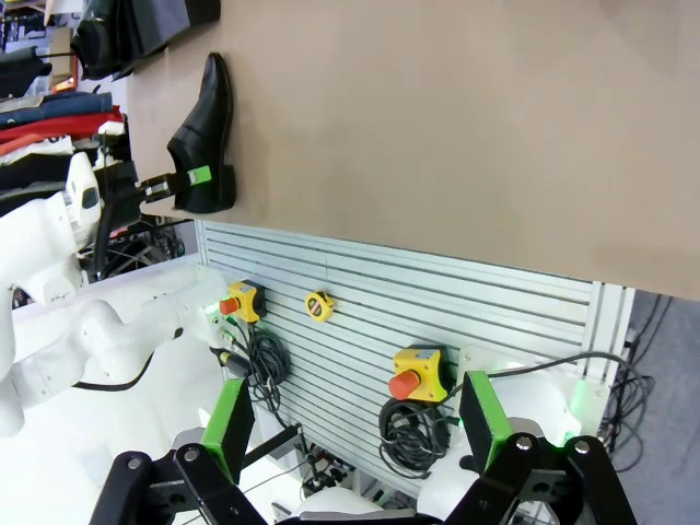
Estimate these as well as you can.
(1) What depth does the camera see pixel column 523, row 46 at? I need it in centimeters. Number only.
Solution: 30.5
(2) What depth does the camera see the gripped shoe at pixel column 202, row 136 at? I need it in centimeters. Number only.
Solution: 57.5
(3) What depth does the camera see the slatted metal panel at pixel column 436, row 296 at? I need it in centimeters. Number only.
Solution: 61.5
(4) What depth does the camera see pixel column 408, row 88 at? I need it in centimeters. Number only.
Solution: 39.9
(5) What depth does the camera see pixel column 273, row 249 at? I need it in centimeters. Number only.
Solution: 86.2
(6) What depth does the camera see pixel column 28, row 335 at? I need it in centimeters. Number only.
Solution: 142.8
